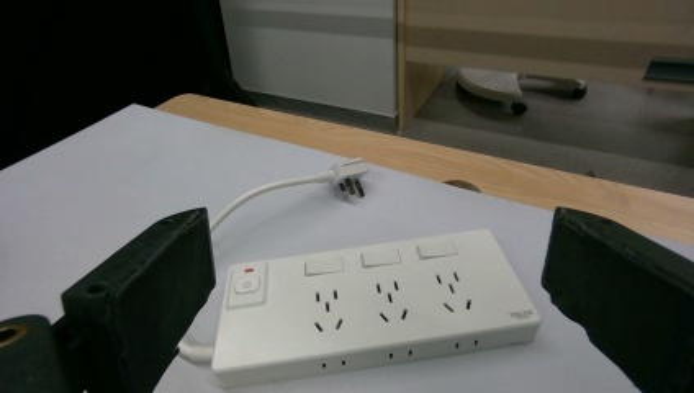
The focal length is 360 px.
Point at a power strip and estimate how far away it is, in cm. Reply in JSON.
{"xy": [414, 298], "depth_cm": 24.5}
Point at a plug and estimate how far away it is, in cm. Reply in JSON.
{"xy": [347, 171], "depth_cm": 35.1}
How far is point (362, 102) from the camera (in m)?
1.648
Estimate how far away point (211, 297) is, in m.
0.289
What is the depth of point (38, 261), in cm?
34.0
